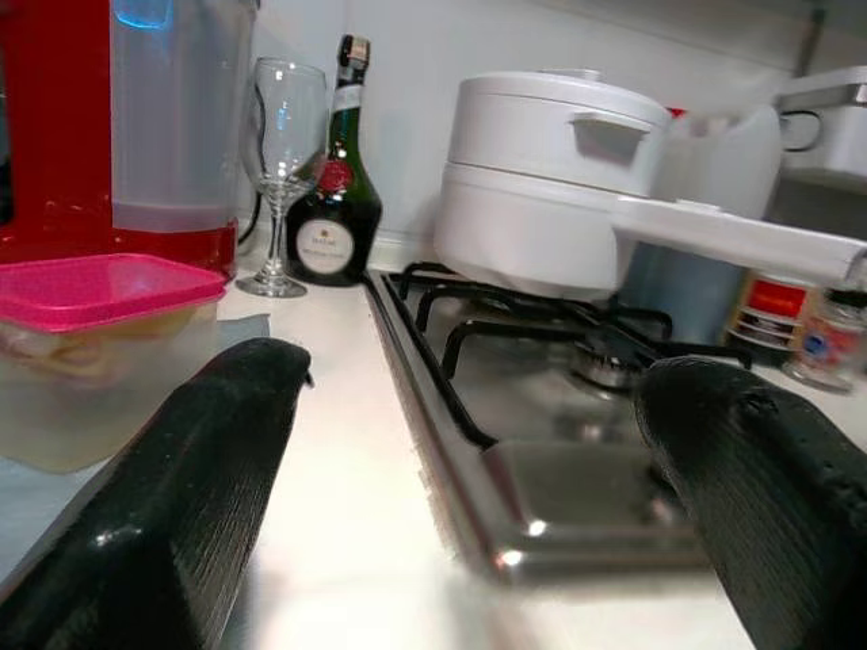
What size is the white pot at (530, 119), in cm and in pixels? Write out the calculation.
Actual size ≈ 17.6 cm
Opposite edges: (457, 106), (661, 143)
Size in pixels = sqrt((661 - 457)^2 + (143 - 106)^2) = 207 px
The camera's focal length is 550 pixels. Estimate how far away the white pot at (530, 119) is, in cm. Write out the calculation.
Depth = focal length * actual size / size in pixels = 550 * 17.6 / 207 = 46.8 cm
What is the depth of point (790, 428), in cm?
6.9
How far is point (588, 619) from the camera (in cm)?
18.5
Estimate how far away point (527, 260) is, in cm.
45.3
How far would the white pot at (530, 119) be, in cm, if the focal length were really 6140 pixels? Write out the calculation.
Depth = focal length * actual size / size in pixels = 6140 * 17.6 / 207 = 522.0 cm
